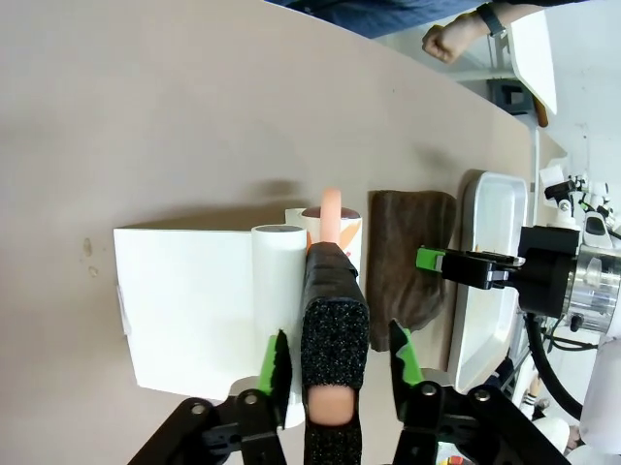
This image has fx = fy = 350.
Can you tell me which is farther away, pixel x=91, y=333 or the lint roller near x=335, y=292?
pixel x=91, y=333

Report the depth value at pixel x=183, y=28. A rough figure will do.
0.19 metres

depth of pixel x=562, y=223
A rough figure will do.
0.29 metres

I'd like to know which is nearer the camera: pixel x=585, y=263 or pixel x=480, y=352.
pixel x=585, y=263

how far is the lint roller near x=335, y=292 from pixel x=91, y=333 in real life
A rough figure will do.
0.16 metres

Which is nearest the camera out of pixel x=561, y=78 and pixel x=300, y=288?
pixel x=300, y=288

